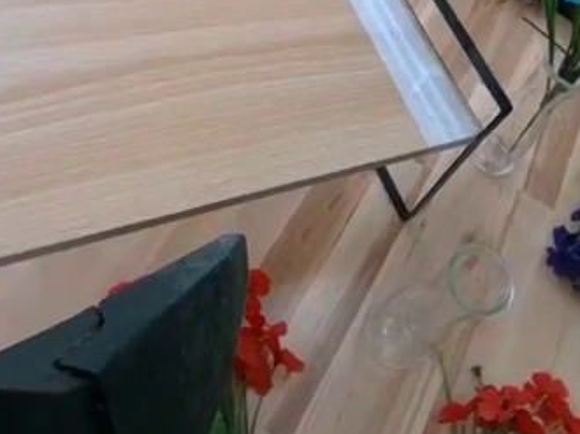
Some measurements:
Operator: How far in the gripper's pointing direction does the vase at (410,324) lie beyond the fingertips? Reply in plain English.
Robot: The vase at (410,324) is 11.9 in ahead.
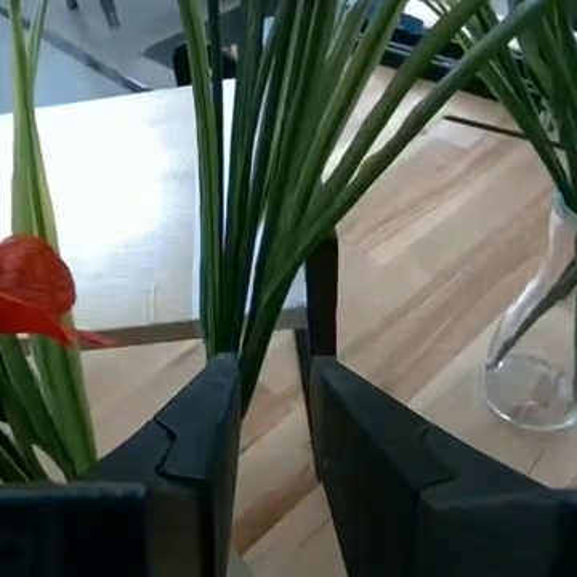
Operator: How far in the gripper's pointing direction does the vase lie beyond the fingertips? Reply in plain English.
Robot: The vase is 6.0 in ahead.
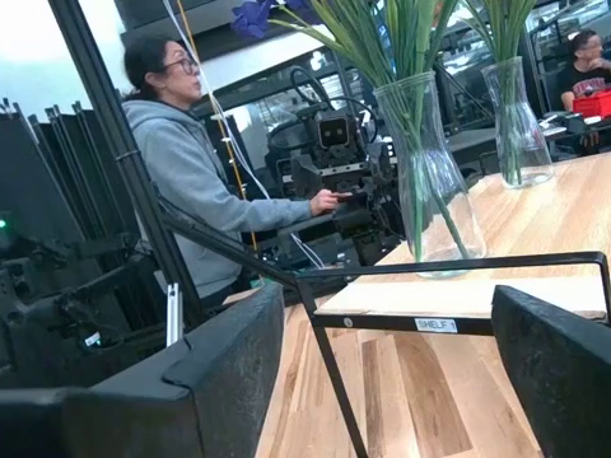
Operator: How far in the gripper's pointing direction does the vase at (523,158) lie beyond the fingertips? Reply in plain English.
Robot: The vase at (523,158) is 15.2 in ahead.
